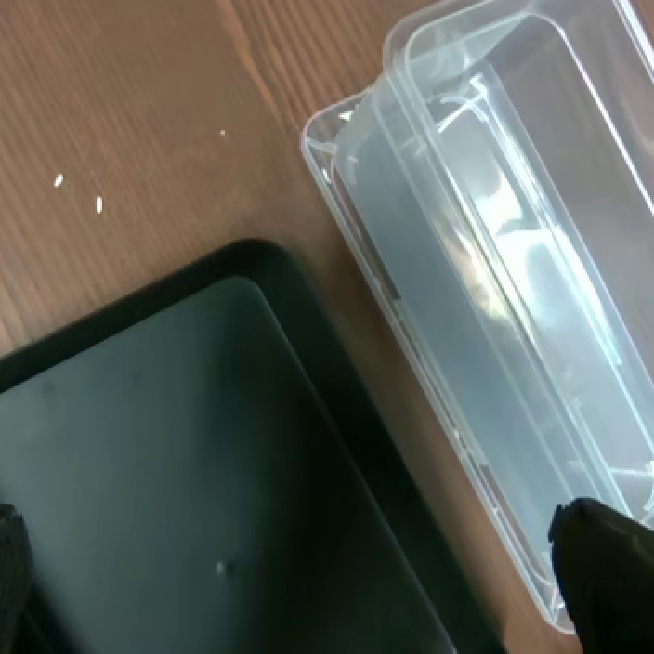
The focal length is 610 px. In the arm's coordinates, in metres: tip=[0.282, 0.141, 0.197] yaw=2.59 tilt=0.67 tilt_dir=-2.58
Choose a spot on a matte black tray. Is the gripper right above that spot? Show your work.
Matte black tray: pixel (173, 431)
Going straight down, the gripper lands at: (142, 445)
Gap right in the image ≈ 0.015 m
Gap up in the image ≈ 0.007 m
Image right, in the arm's axes = (cos(yaw), sin(yaw)) = (cos(2.59), sin(2.59)) = (-0.852, 0.524)
Image up, in the arm's axes = (-sin(yaw), cos(yaw)) = (-0.524, -0.852)
Move = gap right × image right + gap up × image up = 0.015 × (-0.852, 0.524) + 0.007 × (-0.524, -0.852) = (-0.016, 0.002) m
Goal = tip + move = (0.282, 0.141) + (-0.016, 0.002) = (0.266, 0.143) m
Length of the move = √((-0.016)² + 0.002²) = 0.016 m
Lined up (within 0.02 m)? 0.016 < 0.02, so yes
